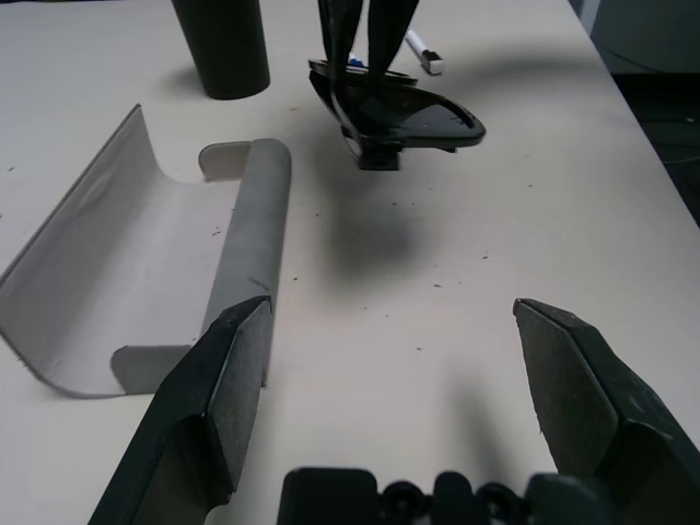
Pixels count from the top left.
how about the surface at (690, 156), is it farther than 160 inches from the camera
no
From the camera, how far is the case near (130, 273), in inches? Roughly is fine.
9
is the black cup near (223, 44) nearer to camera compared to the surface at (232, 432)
no
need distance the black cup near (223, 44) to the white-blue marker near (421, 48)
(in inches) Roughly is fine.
7
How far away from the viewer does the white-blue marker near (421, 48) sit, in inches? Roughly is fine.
16
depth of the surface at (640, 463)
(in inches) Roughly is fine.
3
